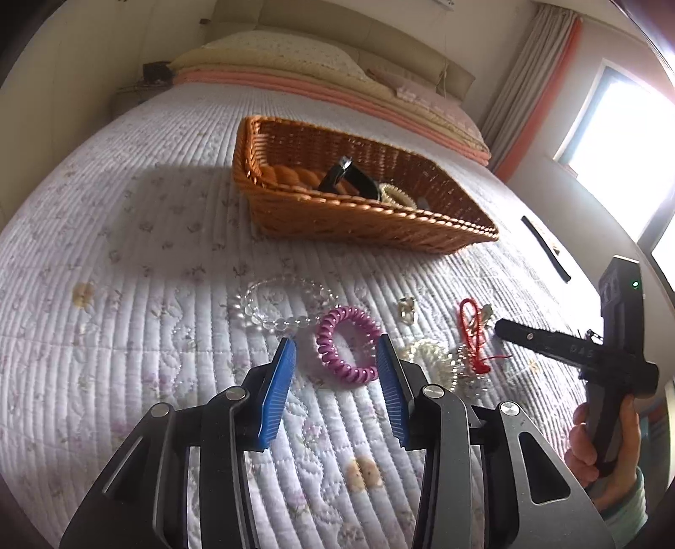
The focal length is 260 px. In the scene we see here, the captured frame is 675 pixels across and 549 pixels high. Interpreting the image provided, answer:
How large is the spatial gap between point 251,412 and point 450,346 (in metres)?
0.17

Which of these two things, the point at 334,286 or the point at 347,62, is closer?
the point at 334,286

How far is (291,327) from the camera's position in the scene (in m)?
0.16

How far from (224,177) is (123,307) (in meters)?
0.18

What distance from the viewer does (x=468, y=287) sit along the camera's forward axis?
0.27 meters

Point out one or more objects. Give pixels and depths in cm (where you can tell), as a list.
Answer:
- bright window (612,127)
- purple spiral hair tie (348,343)
- clear spiral tie (434,359)
- wicker basket (358,219): 18.9 cm
- black strip (546,248): 58.3 cm
- pale quilted bedspread (126,253): 14.5 cm

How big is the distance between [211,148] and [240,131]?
12.3 centimetres

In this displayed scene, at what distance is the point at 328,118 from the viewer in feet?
2.04

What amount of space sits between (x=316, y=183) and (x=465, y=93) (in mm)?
2022

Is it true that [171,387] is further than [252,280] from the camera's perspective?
No

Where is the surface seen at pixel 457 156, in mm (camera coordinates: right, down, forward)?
(598, -616, 1092)

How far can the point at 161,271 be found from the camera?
0.490 feet

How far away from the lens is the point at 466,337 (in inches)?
8.13

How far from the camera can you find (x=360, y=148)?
0.31 metres

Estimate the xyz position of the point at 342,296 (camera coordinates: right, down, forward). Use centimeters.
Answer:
(0.4, 1.2, 19.4)

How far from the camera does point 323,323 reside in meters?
0.16

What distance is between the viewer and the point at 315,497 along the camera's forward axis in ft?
0.31

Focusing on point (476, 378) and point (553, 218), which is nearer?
point (476, 378)
